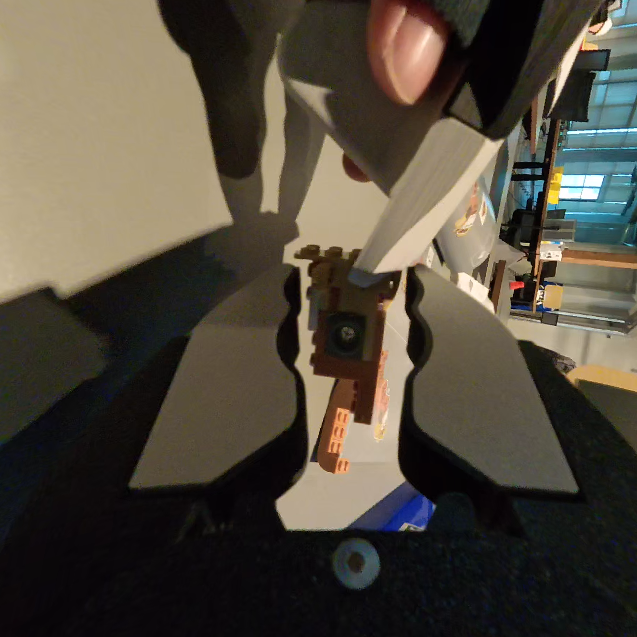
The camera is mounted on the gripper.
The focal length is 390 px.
Depth comparison of the spot at (564, 118) and the spot at (49, 170): the farther is the spot at (564, 118).
Depth comparison of the spot at (139, 73) and the spot at (257, 69): the farther is the spot at (257, 69).
Depth comparison of the spot at (32, 313) and the spot at (557, 544): the farther is the spot at (32, 313).
The spot at (131, 244) sits 105 millimetres from the camera.
